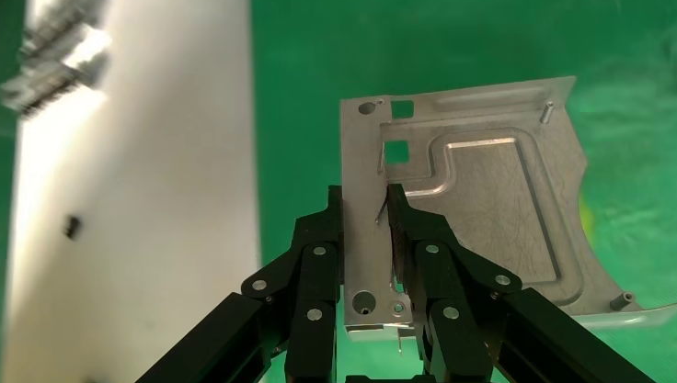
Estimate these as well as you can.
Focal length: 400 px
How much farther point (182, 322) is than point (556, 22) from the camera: 6 centimetres.
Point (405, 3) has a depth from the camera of 30 centimetres.
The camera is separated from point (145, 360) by 33 centimetres.
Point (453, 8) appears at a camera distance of 29 centimetres.
